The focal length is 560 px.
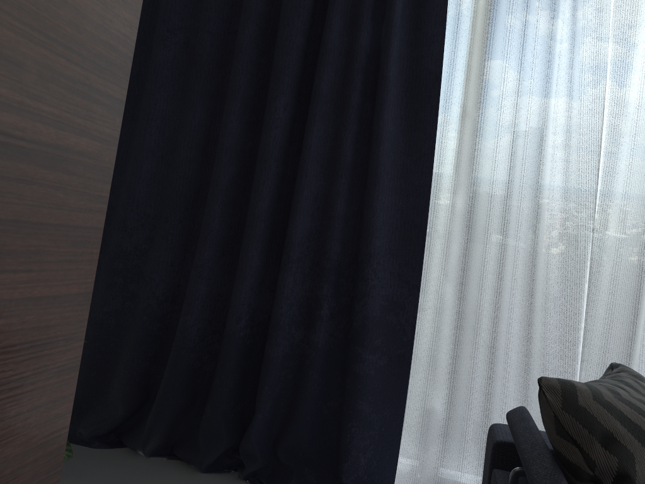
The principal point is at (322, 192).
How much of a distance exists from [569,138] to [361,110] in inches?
31.5

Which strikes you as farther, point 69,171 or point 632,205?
point 632,205

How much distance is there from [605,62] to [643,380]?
1268mm

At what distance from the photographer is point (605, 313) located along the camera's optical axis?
6.69 feet

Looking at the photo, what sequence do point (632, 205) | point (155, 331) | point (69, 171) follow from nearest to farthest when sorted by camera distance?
point (69, 171) → point (632, 205) → point (155, 331)

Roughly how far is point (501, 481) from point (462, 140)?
4.21ft

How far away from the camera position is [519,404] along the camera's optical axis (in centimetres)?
202

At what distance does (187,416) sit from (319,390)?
573 millimetres

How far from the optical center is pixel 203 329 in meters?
2.27

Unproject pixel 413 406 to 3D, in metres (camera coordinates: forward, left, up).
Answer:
(2.14, -0.35, -0.83)

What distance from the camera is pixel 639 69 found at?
6.93ft

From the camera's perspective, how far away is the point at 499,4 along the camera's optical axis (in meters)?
2.19

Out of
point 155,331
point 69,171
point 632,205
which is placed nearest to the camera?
point 69,171

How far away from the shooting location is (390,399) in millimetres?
2093

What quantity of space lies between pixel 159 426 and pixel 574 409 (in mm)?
1707

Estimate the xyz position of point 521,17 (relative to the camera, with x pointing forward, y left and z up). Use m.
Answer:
(2.20, -0.79, 0.69)

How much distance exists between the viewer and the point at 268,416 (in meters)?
2.15

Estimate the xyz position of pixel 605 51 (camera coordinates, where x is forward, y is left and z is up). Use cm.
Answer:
(211, -107, 53)

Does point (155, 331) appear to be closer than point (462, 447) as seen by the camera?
No

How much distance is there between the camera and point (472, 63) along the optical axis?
88.7 inches

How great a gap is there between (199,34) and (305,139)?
2.21 ft

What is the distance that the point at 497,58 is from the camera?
7.23 feet

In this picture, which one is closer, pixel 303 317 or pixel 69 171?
pixel 69 171
